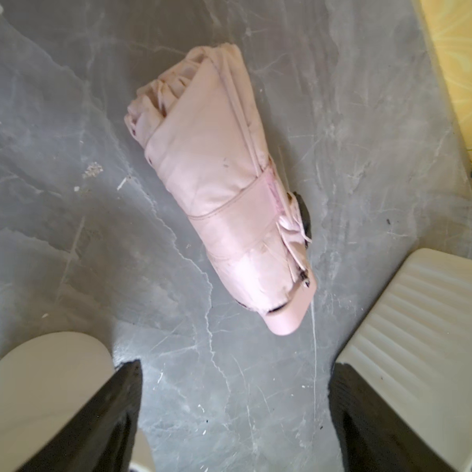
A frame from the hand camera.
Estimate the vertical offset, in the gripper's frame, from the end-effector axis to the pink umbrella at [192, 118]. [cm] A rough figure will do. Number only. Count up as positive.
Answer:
+8
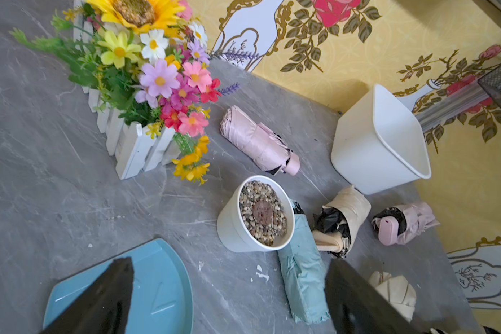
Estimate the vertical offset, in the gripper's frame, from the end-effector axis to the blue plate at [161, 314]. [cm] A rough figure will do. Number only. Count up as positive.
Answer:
-21
